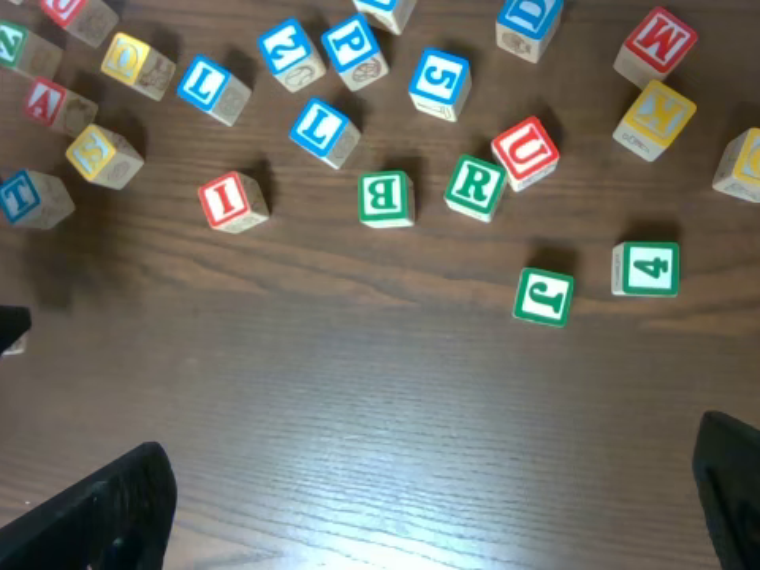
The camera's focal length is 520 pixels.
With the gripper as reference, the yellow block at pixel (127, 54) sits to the left.
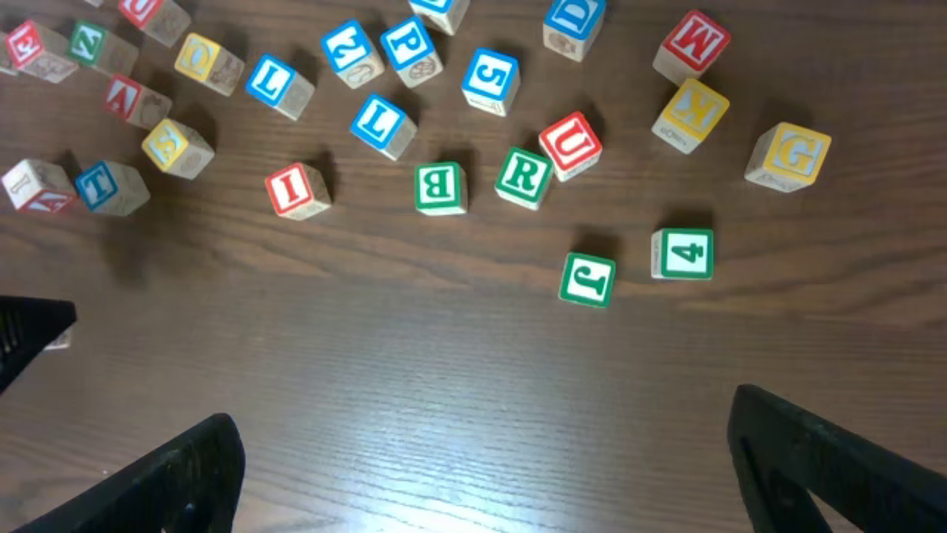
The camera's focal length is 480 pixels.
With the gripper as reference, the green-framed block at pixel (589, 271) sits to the right.
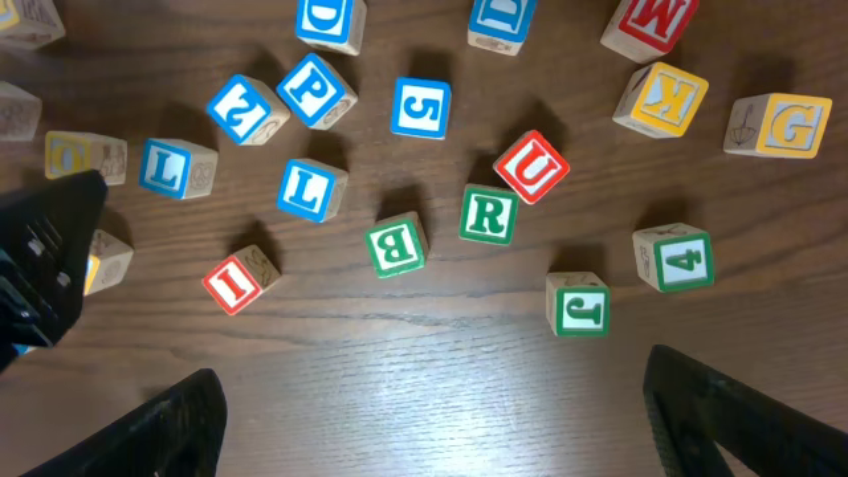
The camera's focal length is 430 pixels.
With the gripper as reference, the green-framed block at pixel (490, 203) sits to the right.
